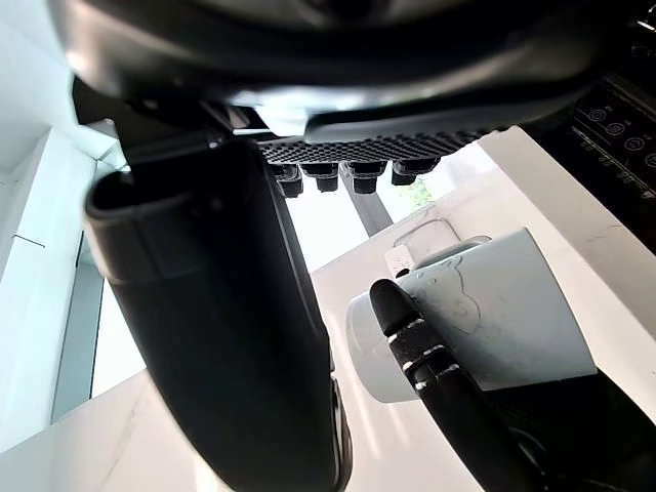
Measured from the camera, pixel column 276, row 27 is 4.3 centimeters away.
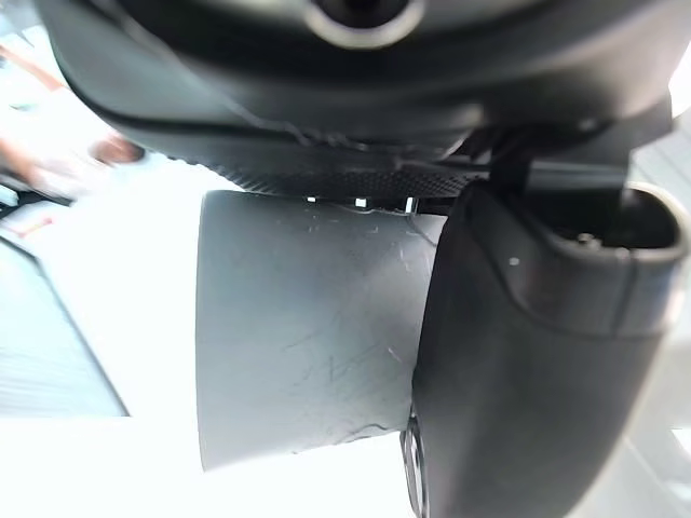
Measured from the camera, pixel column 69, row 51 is 4.1 centimeters away.
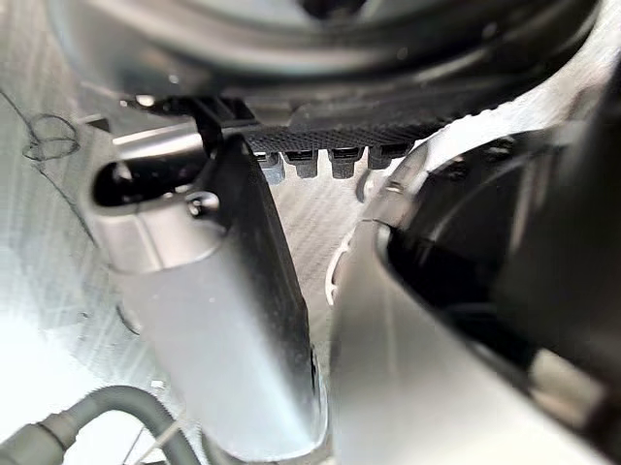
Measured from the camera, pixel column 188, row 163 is 5.1 centimeters away.
